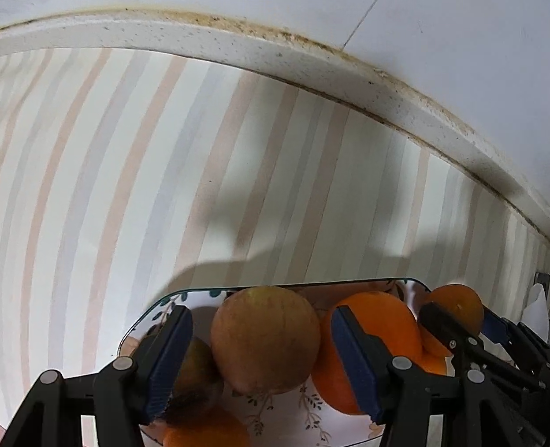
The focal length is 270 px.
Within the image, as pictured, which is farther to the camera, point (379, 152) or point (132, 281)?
point (379, 152)

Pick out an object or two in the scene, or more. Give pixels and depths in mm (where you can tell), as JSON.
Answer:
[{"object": "bench", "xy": [91, 185], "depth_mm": 174}, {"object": "large bright orange", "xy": [382, 327], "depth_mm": 138}, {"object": "brown-green round fruit", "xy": [265, 338], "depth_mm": 124}, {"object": "dark-skinned fruit", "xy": [196, 371], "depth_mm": 124}, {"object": "glass plate", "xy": [351, 445]}]

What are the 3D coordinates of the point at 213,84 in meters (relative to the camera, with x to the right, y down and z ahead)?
(-0.048, -0.112, 0.194)

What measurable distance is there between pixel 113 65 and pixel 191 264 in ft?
0.62

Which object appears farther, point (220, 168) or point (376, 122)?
point (376, 122)

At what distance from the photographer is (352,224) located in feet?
0.69

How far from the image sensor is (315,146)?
20.7 centimetres

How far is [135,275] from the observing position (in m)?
0.18

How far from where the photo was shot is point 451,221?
231mm

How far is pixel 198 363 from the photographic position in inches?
5.02

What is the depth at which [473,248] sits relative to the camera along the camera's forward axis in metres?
0.24

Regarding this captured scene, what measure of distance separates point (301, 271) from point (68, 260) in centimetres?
18.7

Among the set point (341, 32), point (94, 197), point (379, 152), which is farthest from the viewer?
point (379, 152)

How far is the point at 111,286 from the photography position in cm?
17.4

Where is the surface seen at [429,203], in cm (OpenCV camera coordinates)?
(14.7, -2.1, 22.6)

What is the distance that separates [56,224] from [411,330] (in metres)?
0.27

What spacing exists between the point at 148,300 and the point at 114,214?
70mm

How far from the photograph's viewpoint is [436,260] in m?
0.23
